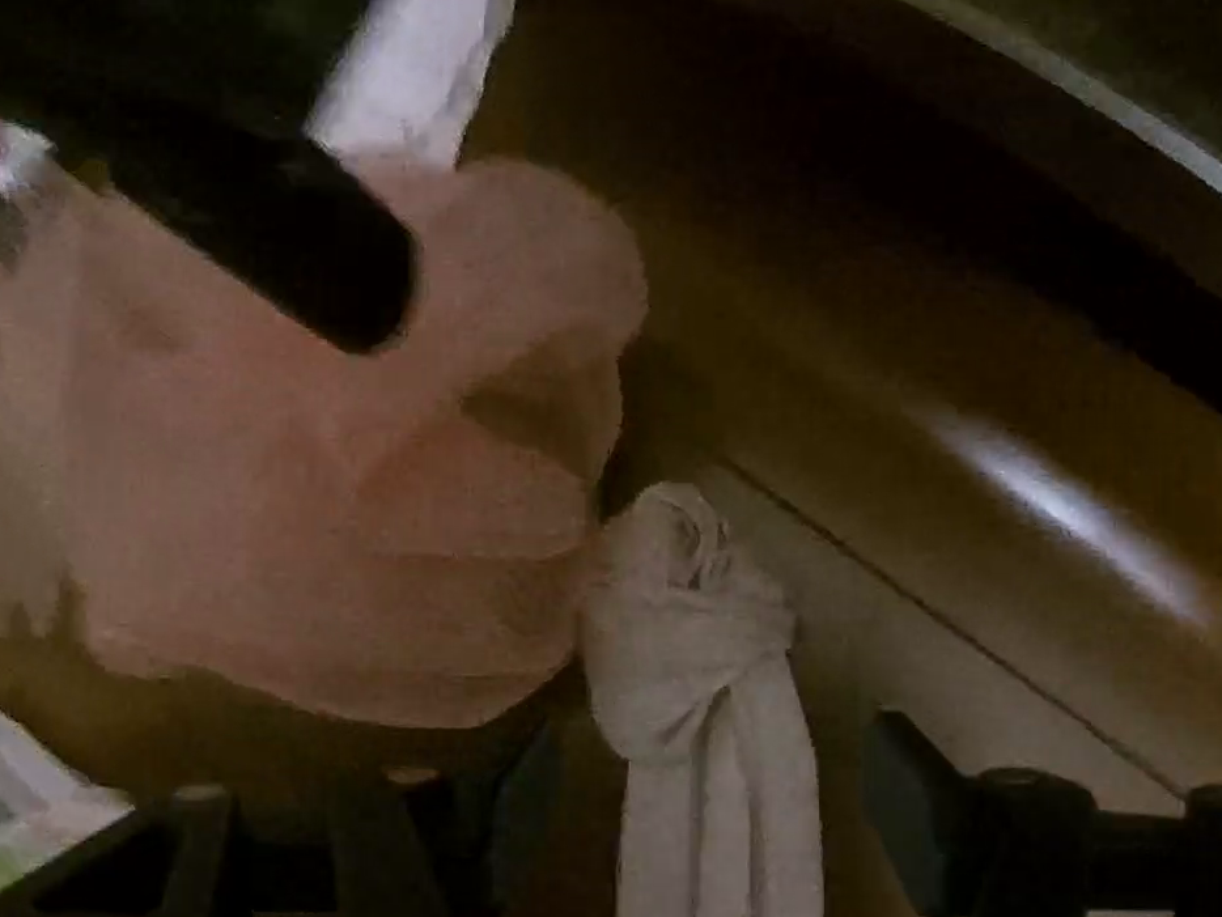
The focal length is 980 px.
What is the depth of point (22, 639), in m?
0.246
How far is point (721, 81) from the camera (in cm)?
25.4
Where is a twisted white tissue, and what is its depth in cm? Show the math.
Pixel: (711, 743)
Edges: (616, 753), (811, 736)
Size in the image = √((811 - 616)² + (753 - 736)²) = 196 px
True size ≈ 4.3 cm
Depth = focal length × true size / size in the image = 980 × 4.3 / 196 = 21.5 cm
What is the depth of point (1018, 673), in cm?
22.1
